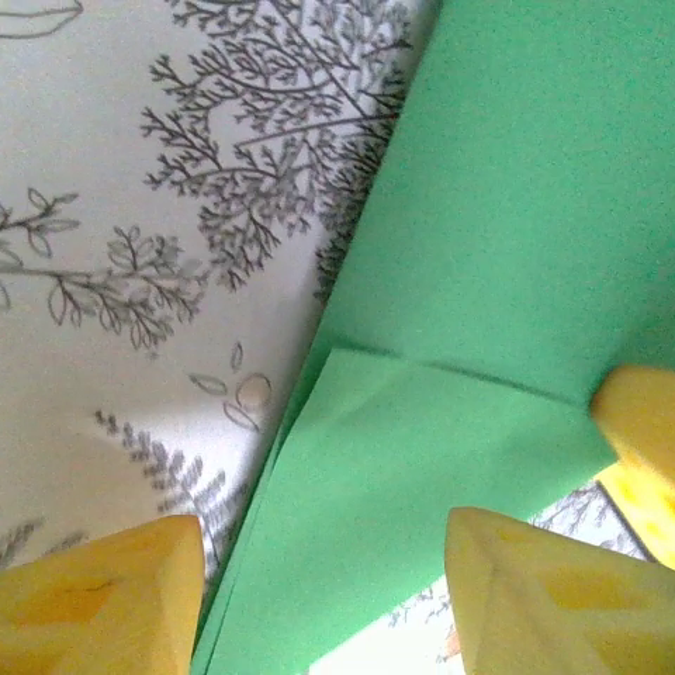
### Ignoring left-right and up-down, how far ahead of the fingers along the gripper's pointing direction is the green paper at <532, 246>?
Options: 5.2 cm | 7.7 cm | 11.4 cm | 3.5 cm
5.2 cm

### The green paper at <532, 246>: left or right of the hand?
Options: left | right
right

